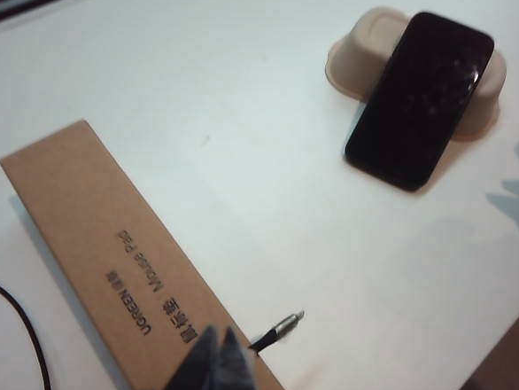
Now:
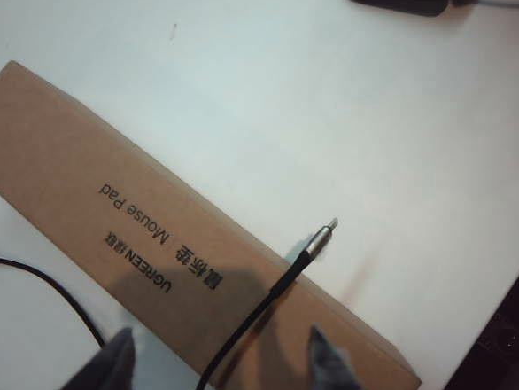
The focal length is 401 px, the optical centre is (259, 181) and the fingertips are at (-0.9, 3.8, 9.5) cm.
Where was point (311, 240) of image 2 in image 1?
[280, 323]
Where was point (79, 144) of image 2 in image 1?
[113, 193]
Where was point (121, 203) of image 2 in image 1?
[132, 249]
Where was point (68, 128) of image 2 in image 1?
[109, 180]
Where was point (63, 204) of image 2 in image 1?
[82, 236]
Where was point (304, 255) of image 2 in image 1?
[271, 334]
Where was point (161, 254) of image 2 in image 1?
[151, 301]
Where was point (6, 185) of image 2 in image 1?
[38, 208]
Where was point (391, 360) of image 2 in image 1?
out of view
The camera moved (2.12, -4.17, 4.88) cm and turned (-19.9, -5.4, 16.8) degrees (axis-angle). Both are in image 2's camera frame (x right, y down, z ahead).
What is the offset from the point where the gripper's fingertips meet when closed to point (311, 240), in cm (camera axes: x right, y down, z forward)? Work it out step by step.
Match in image 1: (280, 323)
Lens distortion: small
Without the rotation = (280, 323) rotated by (19.9, 5.4, -16.8) degrees = (335, 164)
Shift in y = 164 − 240 = -76 px
Pixels from centre = 164 − 181 = -17 px
Depth = (focal length × move down − pixels from centre × move ahead) / shift = (401 × (-4.17) − (-17) × 4.88) / (-76) = (-1672.17 − (-82.96)) / (-76) = -1589.21 / (-76) = 20.9 cm
Right of the camera = (x − centre x) × depth / focal length = (311 − 259) × 20.9 / 401 = 2.7 cm
Down from the camera = (y − centre y) × depth / focal length = (240 − 181) × 20.9 / 401 = 3.1 cm
Offset = (right, down, depth) − fingertips = (2.7, 3.1, 20.9) − (-0.9, 3.8, 9.5) = (3.6, -0.7, 11.4) cm
Between the fingers? no
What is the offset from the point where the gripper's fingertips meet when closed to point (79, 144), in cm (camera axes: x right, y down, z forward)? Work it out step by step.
Match in image 1: (113, 193)
Lens distortion: small
Without the rotation = (113, 193) rotated by (19.9, 5.4, -16.8) degrees = (139, 91)
Shift in x = 139 − 79 = 60 px
Pixels from centre = 139 − 259 = -120 px
Depth = (focal length × move right − pixels from centre × move ahead) / shift = (401 × 2.12 − (-120) × 4.88) / 60 = (850.12 − (-585.6)) / 60 = 1435.72 / 60 = 23.9 cm
Right of the camera = (x − centre x) × depth / focal length = (79 − 259) × 23.9 / 401 = -10.7 cm
Down from the camera = (y − centre y) × depth / focal length = (144 − 181) × 23.9 / 401 = -2.2 cm
Offset = (right, down, depth) − fingertips = (-10.7, -2.2, 23.9) − (-0.9, 3.8, 9.5) = (-9.8, -6.0, 14.4) cm
Between the fingers? no
